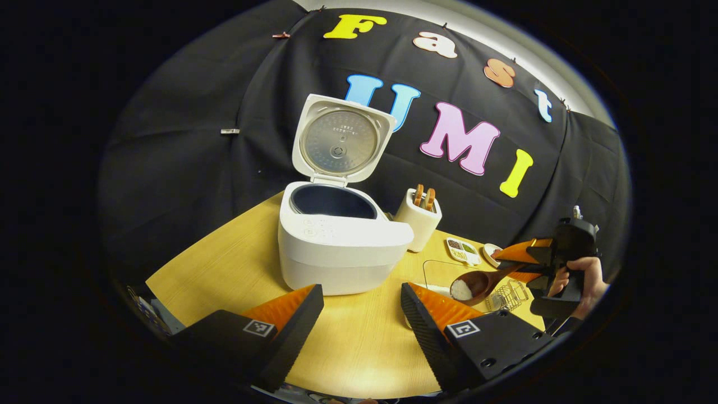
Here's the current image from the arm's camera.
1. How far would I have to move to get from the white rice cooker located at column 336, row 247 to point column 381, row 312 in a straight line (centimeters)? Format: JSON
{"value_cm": 21.7}
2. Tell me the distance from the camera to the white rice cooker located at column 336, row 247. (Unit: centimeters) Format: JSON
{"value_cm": 24.0}
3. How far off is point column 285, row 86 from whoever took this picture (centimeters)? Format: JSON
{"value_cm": 62.7}
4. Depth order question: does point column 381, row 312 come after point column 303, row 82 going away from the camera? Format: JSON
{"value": false}
